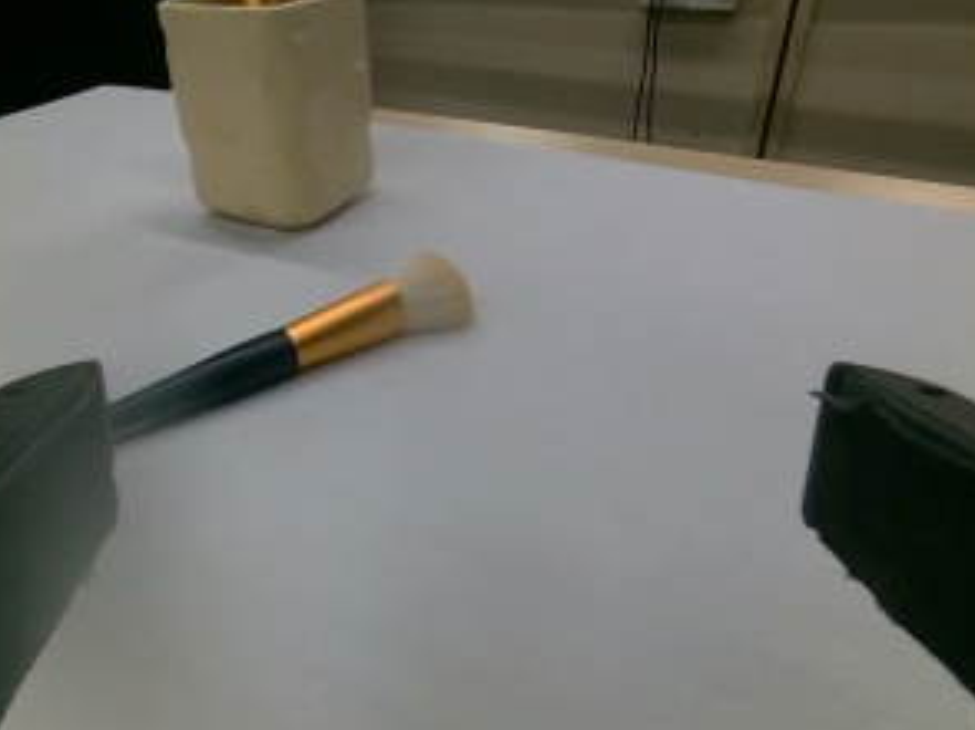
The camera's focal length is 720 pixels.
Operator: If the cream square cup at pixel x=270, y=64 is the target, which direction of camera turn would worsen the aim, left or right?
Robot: right
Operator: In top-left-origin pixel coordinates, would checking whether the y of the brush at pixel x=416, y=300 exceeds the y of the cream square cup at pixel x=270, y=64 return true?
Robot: yes
